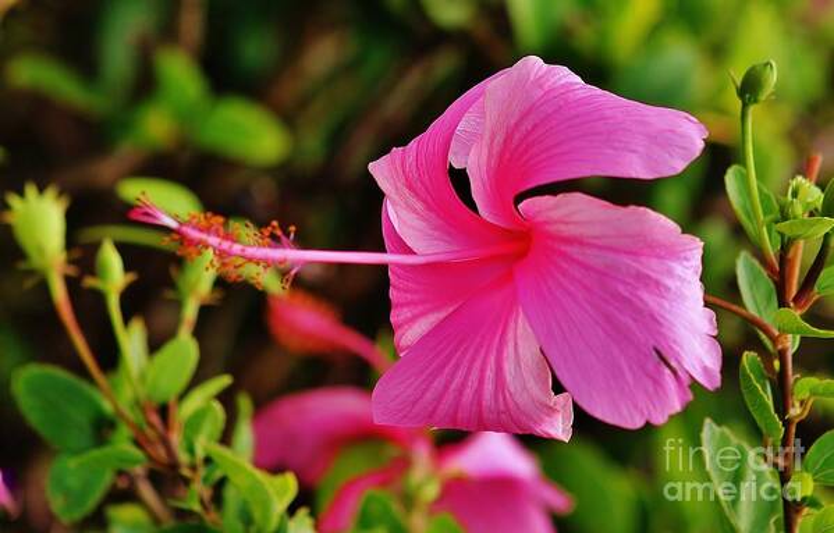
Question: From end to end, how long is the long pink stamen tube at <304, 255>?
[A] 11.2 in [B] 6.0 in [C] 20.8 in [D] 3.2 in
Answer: D

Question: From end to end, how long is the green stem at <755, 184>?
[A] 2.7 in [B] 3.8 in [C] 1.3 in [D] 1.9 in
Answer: C

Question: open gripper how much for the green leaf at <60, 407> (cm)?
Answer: 1.6 cm

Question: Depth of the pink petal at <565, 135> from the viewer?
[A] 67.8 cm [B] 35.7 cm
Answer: B

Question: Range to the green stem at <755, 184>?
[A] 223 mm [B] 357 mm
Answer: B

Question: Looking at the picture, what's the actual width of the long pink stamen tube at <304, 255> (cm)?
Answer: 0.3 cm

